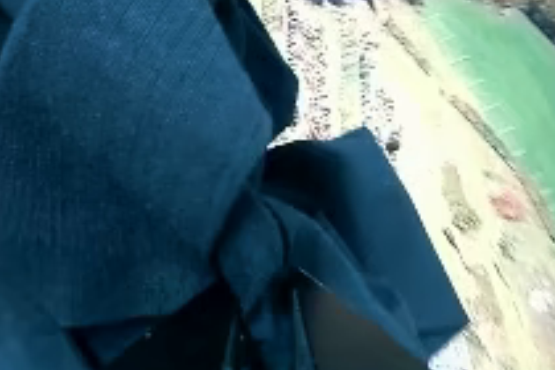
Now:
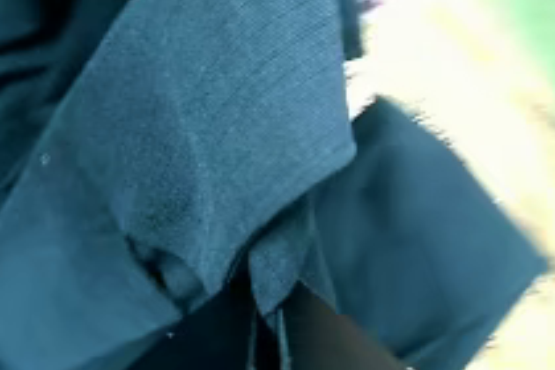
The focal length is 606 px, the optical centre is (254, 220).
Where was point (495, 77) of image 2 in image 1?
[447, 97]
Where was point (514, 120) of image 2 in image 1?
[458, 133]
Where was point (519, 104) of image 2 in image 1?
[464, 121]
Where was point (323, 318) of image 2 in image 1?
on the gripper
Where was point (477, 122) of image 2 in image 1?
[427, 130]
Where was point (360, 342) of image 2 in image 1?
on the gripper
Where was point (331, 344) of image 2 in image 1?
on the gripper
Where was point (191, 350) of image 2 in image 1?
on the gripper
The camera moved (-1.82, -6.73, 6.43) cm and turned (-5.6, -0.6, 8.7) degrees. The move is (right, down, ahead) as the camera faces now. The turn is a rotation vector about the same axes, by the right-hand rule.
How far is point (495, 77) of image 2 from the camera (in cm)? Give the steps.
Same point in image 1: (447, 97)
Lens distortion: small
Without the rotation = (447, 97) rotated by (5.6, 0.6, -8.7) degrees = (433, 4)
Parallax in y = 4 - 77 = -73 px
Pixels from centre = 4 - 220 = -216 px
Depth = (focal length * move down - pixels from centre * move ahead) / parallax = (606 * (-6.73) - (-216) * 6.43) / (-73) = (-4078.38 - (-1388.88)) / (-73) = -2689.5 / (-73) = 36.8 cm
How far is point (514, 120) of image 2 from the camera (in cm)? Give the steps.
Same point in image 1: (458, 133)
Lens distortion: small
Without the rotation = (458, 133) rotated by (5.6, 0.6, -8.7) degrees = (449, 40)
Parallax in y = 40 - 120 = -80 px
Pixels from centre = 40 - 220 = -180 px
Depth = (focal length * move down - pixels from centre * move ahead) / parallax = (606 * (-6.73) - (-180) * 6.43) / (-80) = (-4078.38 - (-1157.4)) / (-80) = -2920.98 / (-80) = 36.5 cm
